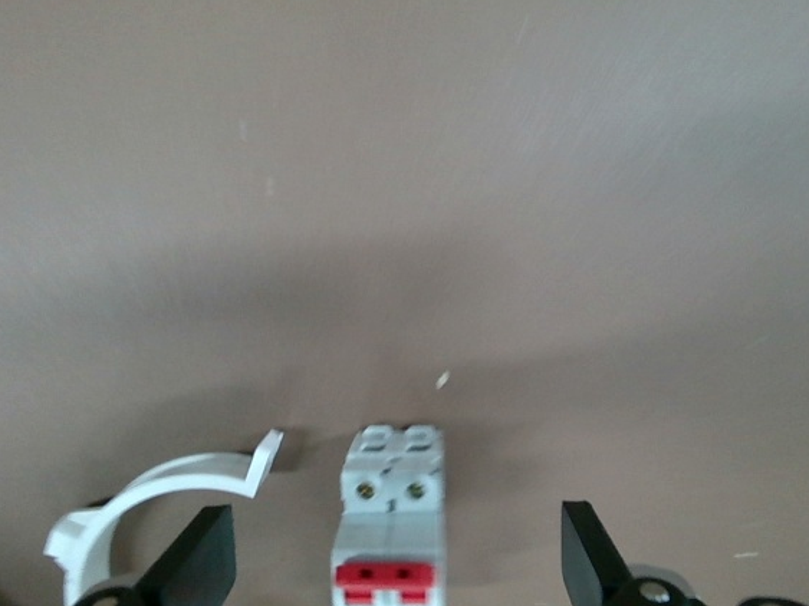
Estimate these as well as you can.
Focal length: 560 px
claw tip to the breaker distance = 2cm
